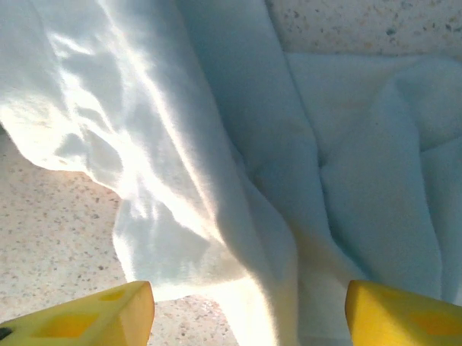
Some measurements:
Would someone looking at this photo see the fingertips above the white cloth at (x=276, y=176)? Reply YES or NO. NO
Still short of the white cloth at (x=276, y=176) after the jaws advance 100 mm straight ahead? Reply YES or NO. NO
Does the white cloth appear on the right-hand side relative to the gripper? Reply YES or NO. YES
